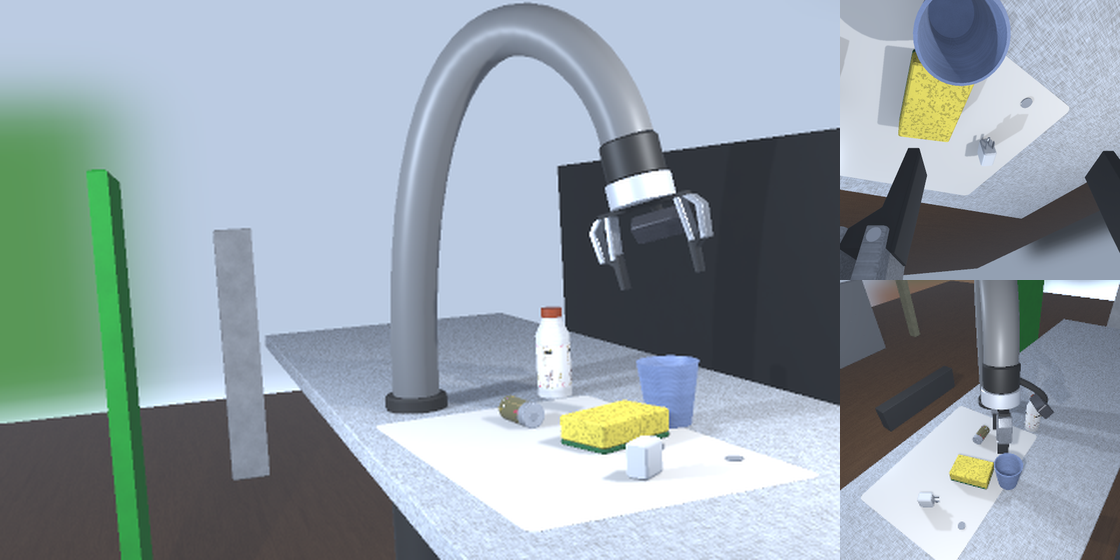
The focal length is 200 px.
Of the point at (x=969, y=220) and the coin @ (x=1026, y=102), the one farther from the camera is the point at (x=969, y=220).
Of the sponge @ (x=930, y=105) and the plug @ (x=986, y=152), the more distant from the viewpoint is the plug.
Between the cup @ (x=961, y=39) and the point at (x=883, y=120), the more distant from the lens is the point at (x=883, y=120).
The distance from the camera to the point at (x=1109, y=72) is 12.3 inches.
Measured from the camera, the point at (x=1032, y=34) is 9.5 inches away.
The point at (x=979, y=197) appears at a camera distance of 21.1 inches.
